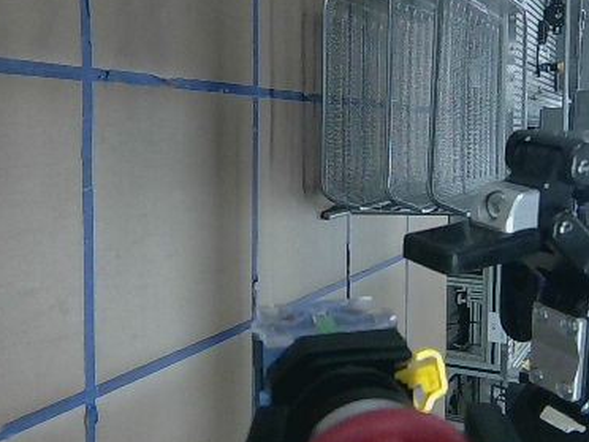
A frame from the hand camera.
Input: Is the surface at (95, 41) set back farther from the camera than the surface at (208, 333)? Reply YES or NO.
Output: NO
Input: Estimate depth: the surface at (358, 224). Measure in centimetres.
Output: Somewhere near 100.8 cm.
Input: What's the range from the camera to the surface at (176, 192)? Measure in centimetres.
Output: Estimated at 64.1 cm.
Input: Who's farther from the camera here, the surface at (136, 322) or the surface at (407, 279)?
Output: The surface at (407, 279), by depth.
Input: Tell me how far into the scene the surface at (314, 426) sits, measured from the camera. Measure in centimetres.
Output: That's 14.7 cm.
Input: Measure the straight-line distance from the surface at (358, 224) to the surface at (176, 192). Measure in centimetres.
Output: approx 41.4 cm
